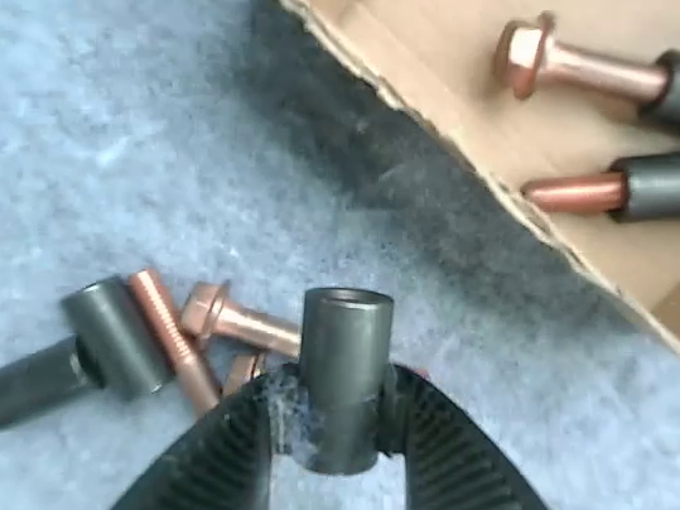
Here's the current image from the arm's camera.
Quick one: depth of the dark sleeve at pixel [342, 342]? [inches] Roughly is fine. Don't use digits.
four inches

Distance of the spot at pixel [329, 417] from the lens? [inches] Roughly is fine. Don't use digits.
four inches

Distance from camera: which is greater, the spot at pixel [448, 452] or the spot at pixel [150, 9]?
the spot at pixel [150, 9]

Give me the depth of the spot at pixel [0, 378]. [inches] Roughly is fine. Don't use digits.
seven inches

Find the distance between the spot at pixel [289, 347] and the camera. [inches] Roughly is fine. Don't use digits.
six inches

